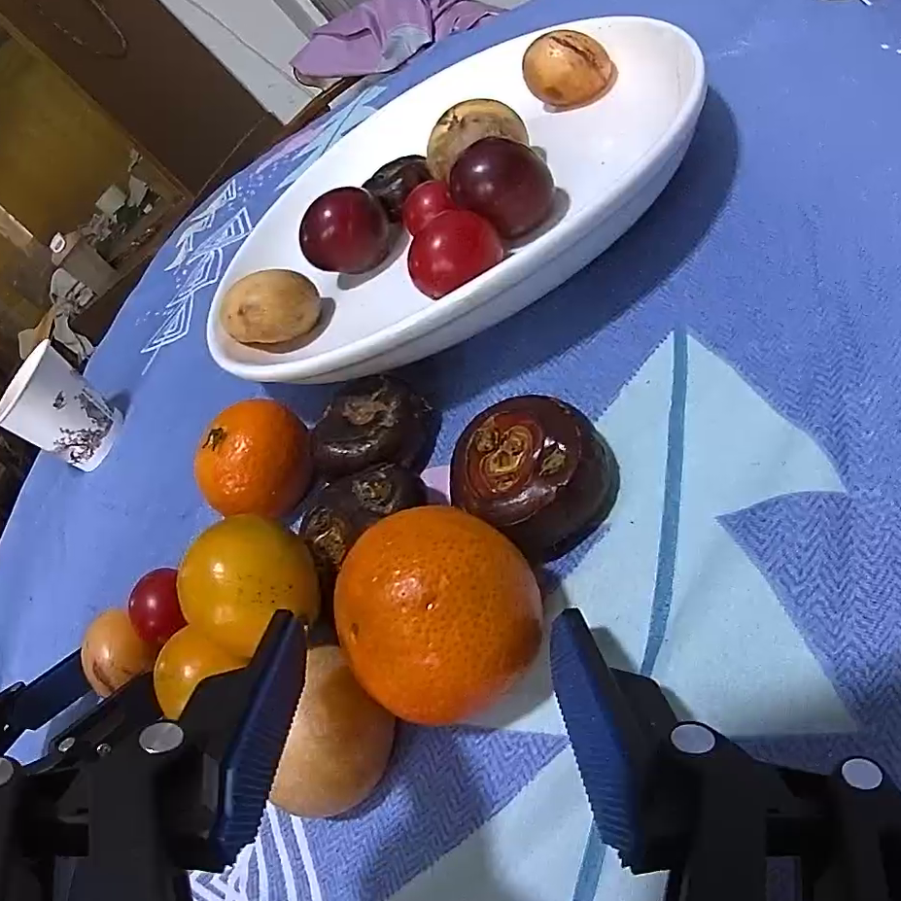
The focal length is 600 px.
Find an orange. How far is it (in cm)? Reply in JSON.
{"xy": [434, 597], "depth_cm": 11.1}
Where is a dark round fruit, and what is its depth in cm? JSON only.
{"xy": [500, 180], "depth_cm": 18.6}
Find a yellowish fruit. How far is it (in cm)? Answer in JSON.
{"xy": [337, 750], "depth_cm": 12.6}
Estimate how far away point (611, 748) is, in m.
0.076
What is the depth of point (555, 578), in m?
0.142
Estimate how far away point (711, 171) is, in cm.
18.3
